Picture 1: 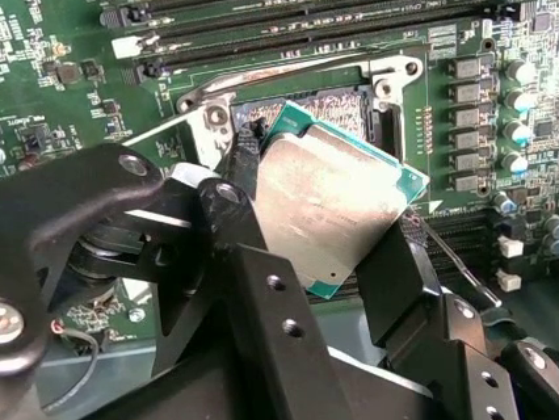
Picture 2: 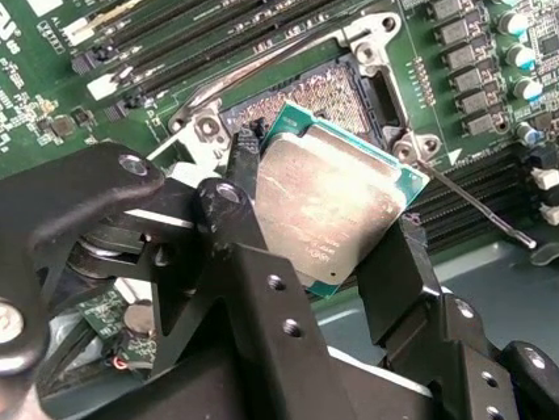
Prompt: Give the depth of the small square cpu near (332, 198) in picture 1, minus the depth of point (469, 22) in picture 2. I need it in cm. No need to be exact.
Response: -6 cm

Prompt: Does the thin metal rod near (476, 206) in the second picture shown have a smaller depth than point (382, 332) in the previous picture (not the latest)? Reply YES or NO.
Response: NO

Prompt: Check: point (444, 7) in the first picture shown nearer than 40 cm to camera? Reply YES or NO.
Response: YES

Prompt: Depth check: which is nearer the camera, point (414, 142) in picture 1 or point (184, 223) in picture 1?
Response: point (184, 223) in picture 1

